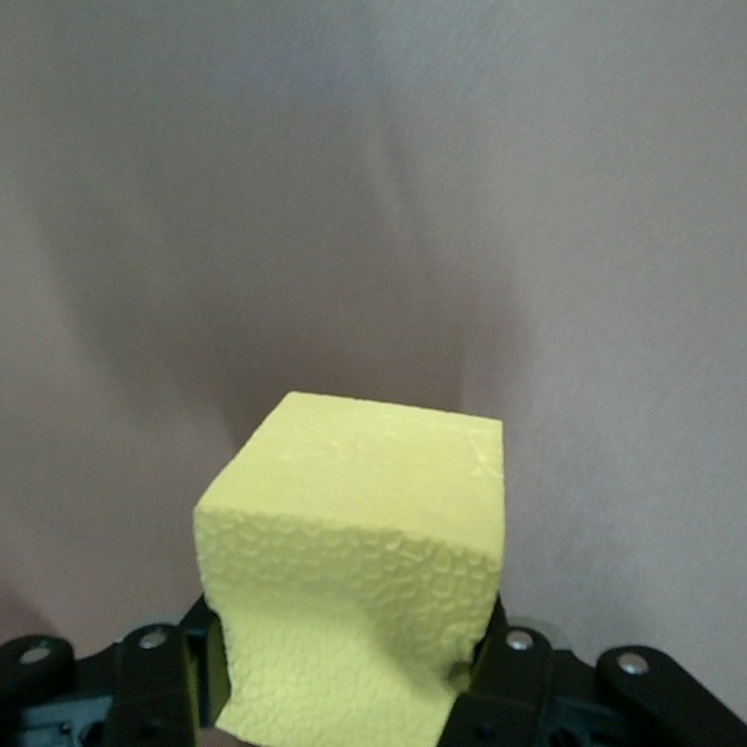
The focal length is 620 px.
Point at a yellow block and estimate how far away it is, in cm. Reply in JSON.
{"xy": [352, 525], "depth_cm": 10.8}
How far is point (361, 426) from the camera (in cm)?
14.4
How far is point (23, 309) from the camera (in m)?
0.204
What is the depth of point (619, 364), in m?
0.188
